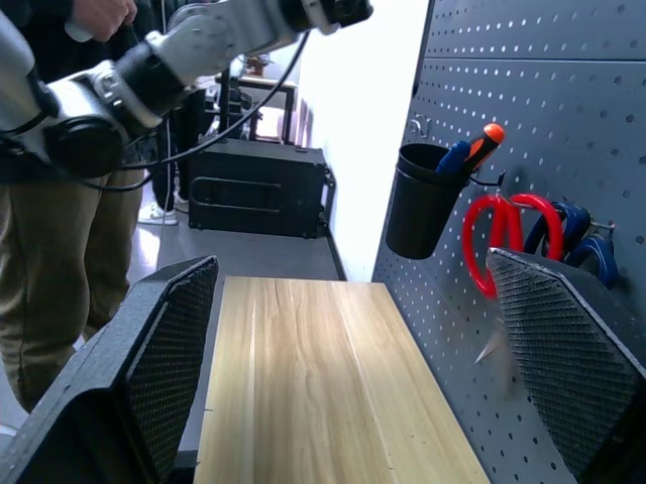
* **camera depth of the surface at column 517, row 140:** 38.2 cm
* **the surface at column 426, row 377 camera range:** 51.5 cm
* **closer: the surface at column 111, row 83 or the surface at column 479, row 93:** the surface at column 111, row 83
